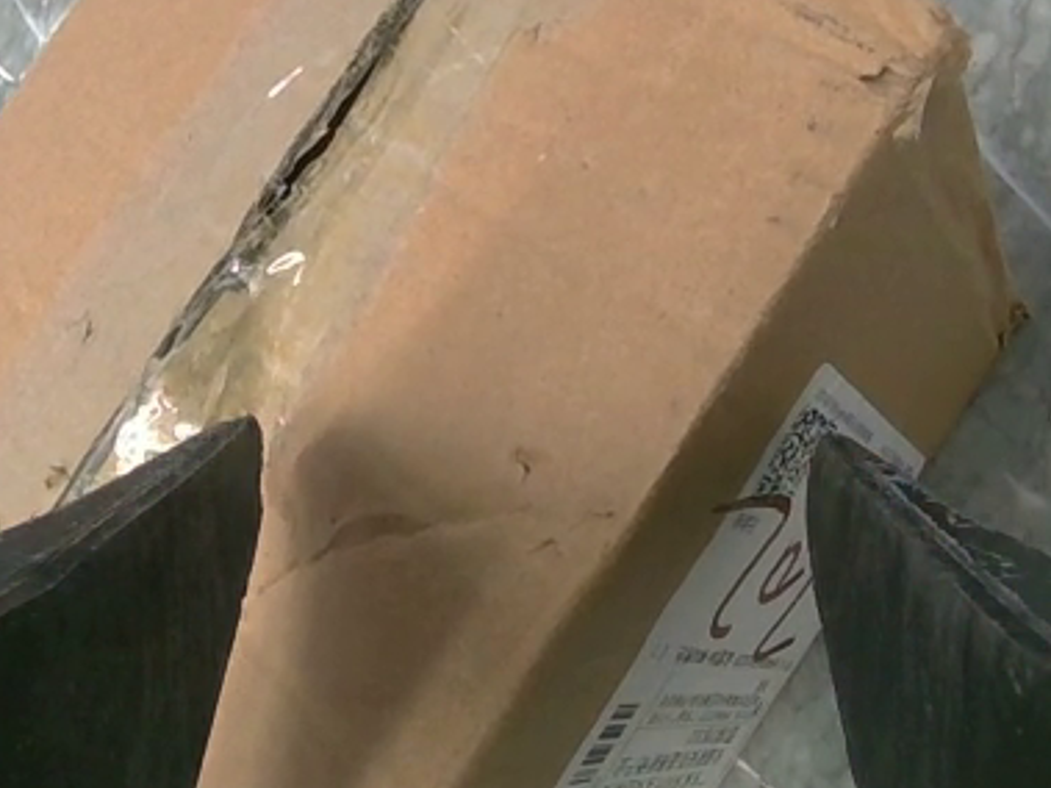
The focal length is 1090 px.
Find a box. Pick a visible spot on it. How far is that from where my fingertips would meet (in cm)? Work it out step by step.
Where the fingertips would meet: at (532, 455), depth ≈ 14.9 cm
Box: at (497, 173), depth ≈ 15.3 cm
Forward = object depth - fingertip depth = 15.3 - 14.9 = 0.4 cm
Right of the fingertips ≈ -0.5 cm
Down from the fingertips ≈ -3.9 cm
Total distance = √(forward² + right² + down²) = √(0.4² + (-0.5)² + (-3.9)²) = 4.0 cm
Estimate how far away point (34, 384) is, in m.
0.18
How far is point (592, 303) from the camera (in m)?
0.14
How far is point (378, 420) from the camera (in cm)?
14.9
